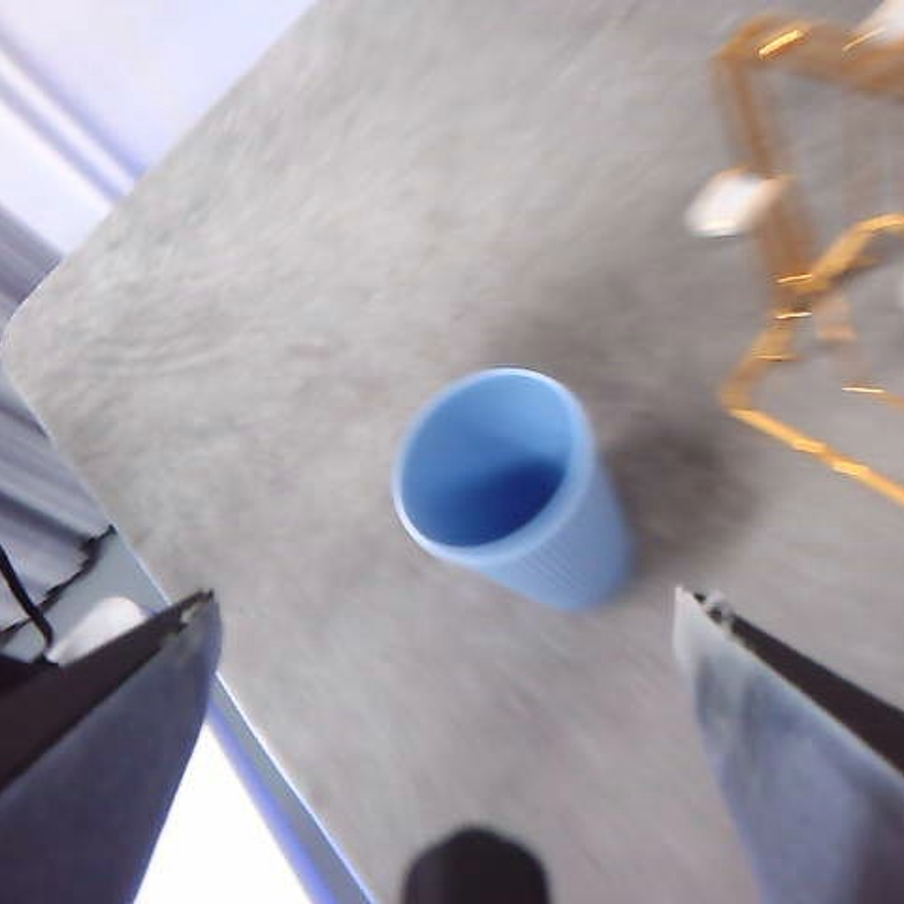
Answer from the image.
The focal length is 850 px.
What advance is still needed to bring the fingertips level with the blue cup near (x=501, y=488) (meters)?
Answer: 0.248
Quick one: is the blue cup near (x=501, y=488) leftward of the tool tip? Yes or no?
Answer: no
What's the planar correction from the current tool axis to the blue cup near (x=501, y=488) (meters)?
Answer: 0.018 right; 0.089 down
